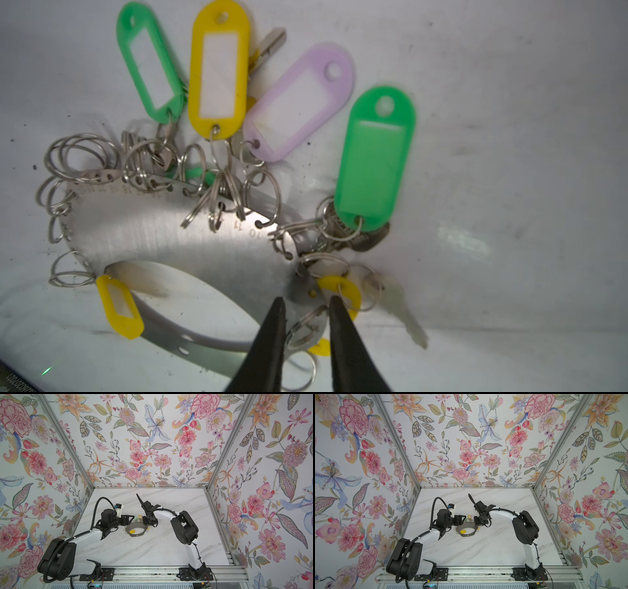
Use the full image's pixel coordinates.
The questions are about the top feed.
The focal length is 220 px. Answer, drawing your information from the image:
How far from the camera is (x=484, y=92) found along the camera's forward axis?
0.223 feet

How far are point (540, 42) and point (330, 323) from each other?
0.115m

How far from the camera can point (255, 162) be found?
9.8 cm

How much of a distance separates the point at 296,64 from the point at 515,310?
0.119 meters

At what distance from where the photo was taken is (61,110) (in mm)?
126

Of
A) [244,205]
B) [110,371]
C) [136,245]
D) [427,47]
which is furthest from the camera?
[110,371]

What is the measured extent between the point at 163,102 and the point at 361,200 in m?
0.097

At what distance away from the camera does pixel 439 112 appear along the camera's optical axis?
0.073 m

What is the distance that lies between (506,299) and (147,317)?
19.6 cm

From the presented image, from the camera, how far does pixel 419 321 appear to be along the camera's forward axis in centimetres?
9.4

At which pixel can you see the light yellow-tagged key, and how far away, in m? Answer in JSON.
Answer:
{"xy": [404, 312], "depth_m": 0.095}

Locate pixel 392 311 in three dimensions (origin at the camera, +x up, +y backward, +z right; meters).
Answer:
(-0.052, -0.096, 0.038)

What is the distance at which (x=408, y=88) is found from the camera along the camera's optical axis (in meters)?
0.074

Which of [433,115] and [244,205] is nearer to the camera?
[433,115]

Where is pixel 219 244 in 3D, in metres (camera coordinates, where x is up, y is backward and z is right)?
(-0.027, -0.107, -0.042)

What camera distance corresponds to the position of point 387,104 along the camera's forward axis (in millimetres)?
77

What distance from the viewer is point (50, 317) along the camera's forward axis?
0.199 metres

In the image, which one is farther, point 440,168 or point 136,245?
point 136,245
